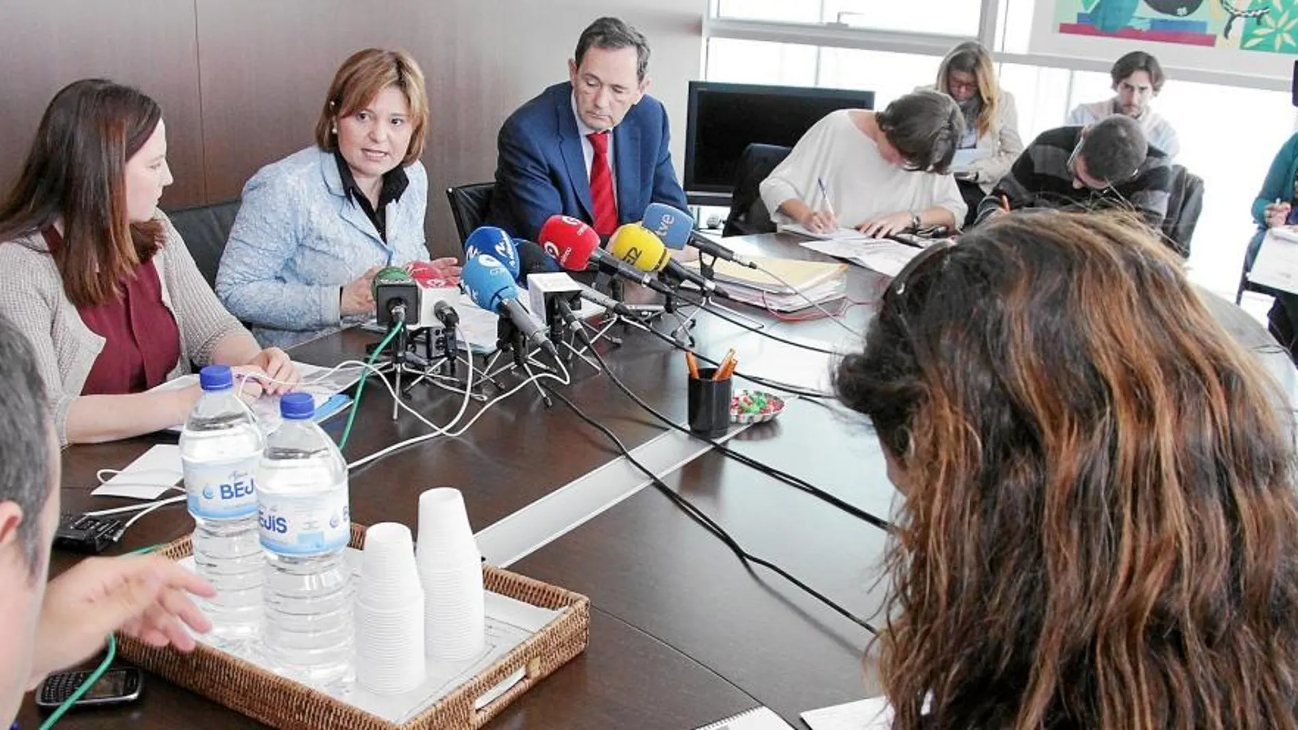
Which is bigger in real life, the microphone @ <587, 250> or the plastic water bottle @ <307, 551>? the plastic water bottle
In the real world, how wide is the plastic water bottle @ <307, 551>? 0.3 ft
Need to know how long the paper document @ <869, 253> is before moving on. 0.8 ft
